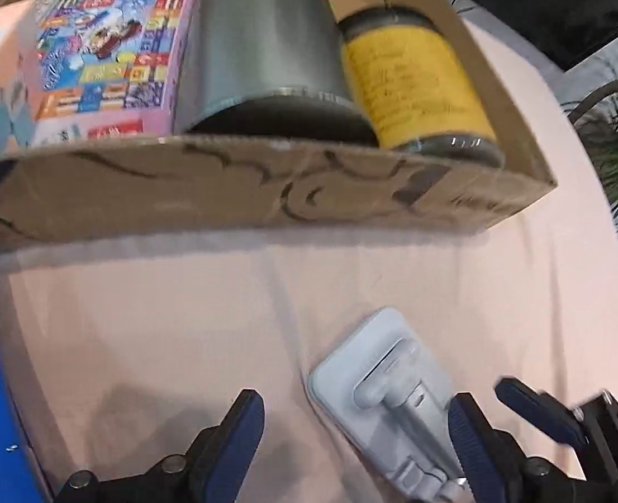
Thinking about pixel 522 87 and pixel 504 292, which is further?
pixel 522 87

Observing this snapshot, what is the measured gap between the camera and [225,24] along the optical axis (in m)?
0.131

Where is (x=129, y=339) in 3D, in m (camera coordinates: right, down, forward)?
(-0.081, 0.036, 0.136)

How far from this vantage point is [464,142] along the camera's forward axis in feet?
0.485

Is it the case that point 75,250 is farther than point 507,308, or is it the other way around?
point 507,308

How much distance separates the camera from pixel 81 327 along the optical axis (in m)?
0.129

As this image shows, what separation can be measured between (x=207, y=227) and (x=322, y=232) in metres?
0.065

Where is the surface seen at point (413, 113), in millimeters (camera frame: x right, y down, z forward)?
(47, -66, 149)

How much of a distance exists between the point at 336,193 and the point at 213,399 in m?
0.109

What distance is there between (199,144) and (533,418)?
19.9 centimetres

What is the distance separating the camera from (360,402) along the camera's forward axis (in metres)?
0.155

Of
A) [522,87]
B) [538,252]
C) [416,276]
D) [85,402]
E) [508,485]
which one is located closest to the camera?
[508,485]

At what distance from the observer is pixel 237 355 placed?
153 millimetres

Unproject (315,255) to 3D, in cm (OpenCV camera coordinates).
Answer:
(0.3, 0.2, 19.0)

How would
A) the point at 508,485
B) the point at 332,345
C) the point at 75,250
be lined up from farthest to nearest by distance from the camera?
the point at 332,345
the point at 75,250
the point at 508,485

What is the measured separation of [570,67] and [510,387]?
47.24 inches

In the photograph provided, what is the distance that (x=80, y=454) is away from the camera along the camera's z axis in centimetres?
10.6

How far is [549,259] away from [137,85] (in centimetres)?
37.8

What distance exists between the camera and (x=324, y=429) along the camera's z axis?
154 millimetres

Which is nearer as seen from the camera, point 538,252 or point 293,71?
point 293,71

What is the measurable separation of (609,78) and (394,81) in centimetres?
137.7

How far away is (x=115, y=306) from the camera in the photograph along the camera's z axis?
13.9 centimetres

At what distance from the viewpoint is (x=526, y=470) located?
2.14 inches
